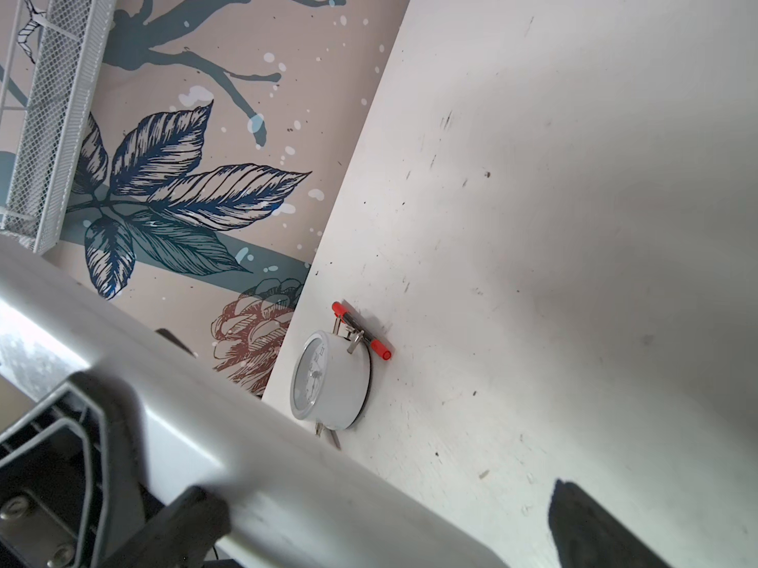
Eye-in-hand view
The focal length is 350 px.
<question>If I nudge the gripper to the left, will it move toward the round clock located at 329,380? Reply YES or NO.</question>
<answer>YES</answer>
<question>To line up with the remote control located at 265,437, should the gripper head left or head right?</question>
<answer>left</answer>
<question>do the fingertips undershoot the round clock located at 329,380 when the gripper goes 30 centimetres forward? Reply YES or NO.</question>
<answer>NO</answer>
